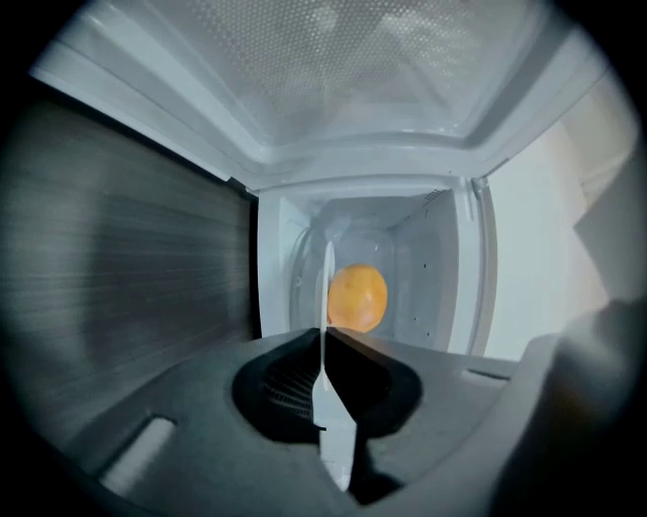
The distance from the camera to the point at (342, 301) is 132 millimetres.
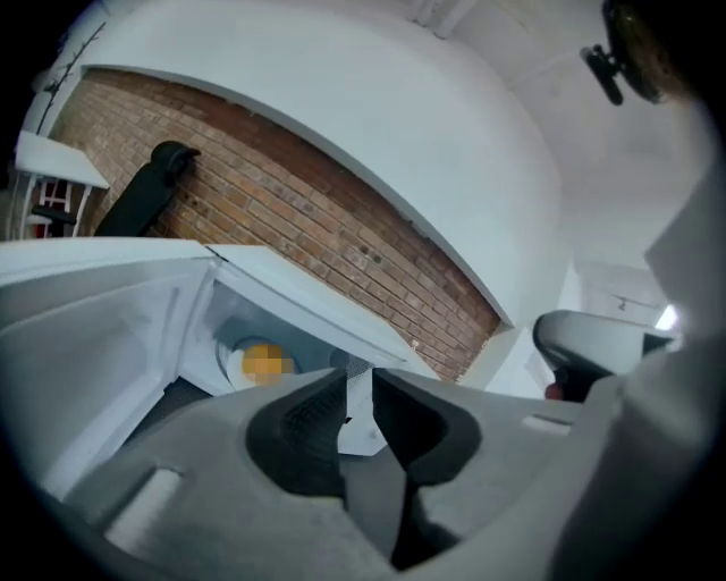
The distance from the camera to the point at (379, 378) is 96 millimetres.
